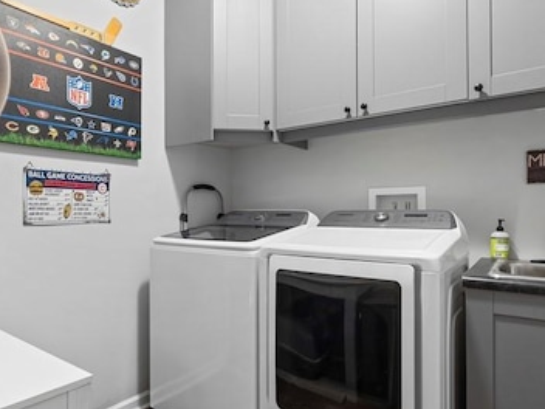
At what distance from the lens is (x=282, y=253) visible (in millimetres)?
1621

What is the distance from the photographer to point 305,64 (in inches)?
81.8

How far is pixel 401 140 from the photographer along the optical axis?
7.26 ft

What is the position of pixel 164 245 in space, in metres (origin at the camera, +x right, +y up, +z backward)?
(-0.56, -0.21, -1.97)

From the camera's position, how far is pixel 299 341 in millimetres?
1541

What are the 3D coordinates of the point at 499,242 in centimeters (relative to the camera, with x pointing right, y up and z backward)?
(101, -18, -189)

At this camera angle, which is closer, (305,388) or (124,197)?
(305,388)

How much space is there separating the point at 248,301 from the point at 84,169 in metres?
1.05

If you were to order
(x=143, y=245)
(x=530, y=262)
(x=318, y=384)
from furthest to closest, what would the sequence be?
(x=143, y=245)
(x=530, y=262)
(x=318, y=384)

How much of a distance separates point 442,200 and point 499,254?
37 cm

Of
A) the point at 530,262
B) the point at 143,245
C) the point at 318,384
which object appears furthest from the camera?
the point at 143,245

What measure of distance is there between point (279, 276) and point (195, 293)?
0.47 m

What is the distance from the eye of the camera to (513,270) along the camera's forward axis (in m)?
1.76

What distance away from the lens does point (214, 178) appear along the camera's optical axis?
2722 millimetres

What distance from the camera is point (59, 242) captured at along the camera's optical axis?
5.92 ft

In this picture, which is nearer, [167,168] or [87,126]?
[87,126]

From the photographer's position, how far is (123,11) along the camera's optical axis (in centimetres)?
213

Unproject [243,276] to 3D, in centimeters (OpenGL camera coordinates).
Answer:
(-13, -32, -169)

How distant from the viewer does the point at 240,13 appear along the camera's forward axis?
85.9 inches

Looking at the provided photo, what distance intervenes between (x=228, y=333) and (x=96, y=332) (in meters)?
0.76

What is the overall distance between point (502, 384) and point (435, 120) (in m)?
1.08

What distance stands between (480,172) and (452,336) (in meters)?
0.91

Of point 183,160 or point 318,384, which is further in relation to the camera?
point 183,160
